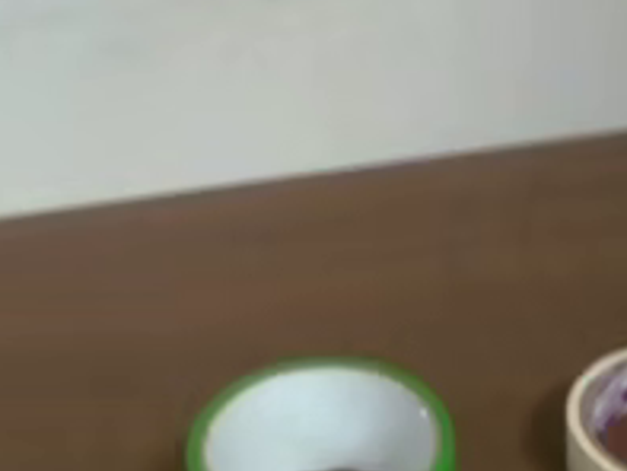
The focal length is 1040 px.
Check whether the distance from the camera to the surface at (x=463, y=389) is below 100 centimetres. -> Yes.
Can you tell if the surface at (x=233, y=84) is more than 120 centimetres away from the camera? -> No.
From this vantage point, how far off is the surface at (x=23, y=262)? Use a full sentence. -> The surface at (x=23, y=262) is at a depth of 59.2 centimetres.
